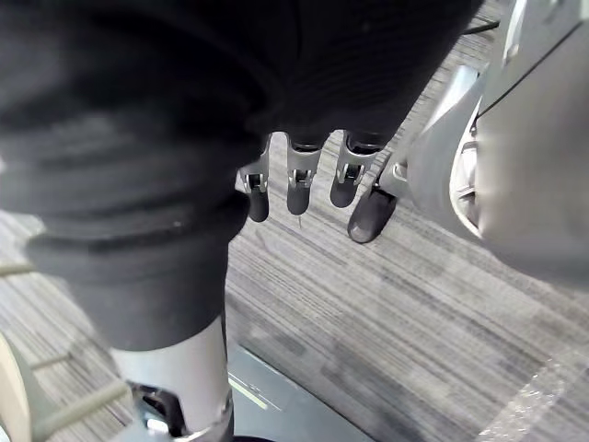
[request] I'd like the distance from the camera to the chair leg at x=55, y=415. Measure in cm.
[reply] 35.3 cm.
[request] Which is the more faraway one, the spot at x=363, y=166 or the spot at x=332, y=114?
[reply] The spot at x=363, y=166.
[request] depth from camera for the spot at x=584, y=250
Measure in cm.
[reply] 9.8 cm.
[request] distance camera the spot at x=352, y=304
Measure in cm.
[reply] 59.2 cm.
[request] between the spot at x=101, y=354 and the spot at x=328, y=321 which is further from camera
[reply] The spot at x=101, y=354.
